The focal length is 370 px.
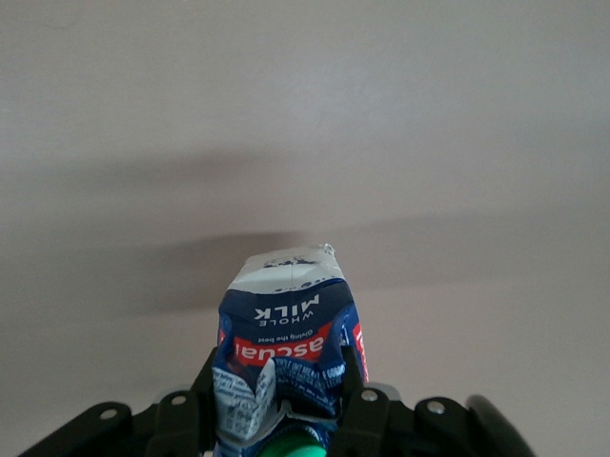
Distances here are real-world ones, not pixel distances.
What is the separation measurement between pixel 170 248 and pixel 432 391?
36.8cm

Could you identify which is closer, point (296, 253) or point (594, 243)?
point (296, 253)

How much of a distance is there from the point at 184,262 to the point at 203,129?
14.1 centimetres

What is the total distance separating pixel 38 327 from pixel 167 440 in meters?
0.411

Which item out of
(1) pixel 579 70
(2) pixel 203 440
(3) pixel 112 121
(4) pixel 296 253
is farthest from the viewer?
(1) pixel 579 70

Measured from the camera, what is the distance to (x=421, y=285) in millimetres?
430

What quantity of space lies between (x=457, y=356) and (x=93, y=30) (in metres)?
0.529

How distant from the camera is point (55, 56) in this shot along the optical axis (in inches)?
13.33

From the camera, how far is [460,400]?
47.8cm

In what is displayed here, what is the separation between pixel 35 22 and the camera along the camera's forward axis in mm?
330

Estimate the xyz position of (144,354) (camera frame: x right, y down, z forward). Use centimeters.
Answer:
(-18.7, 14.3, 42.1)

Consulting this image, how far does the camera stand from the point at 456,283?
0.434 m

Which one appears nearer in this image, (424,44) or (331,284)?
(331,284)

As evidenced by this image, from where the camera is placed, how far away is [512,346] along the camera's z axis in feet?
1.521

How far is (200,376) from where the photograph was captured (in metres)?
0.132

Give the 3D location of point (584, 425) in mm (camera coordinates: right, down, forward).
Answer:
(384, 270, 507)

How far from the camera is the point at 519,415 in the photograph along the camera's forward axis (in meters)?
0.493
